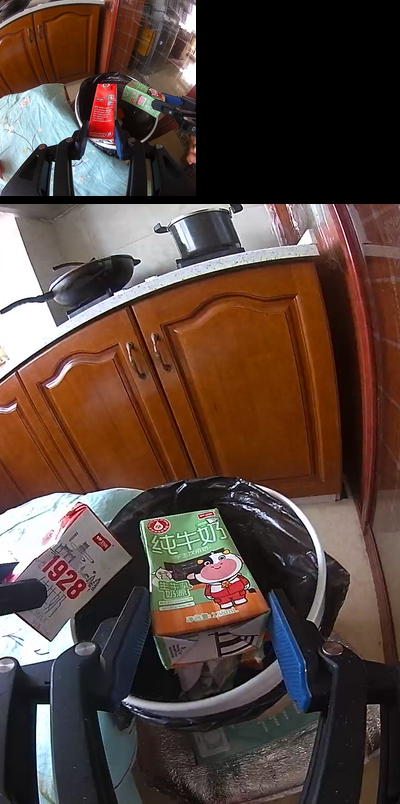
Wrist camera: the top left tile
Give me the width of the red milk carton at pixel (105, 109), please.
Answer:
2.9 cm
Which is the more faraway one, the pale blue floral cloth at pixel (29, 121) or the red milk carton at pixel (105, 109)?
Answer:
the pale blue floral cloth
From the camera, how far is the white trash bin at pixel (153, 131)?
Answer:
16.7 cm
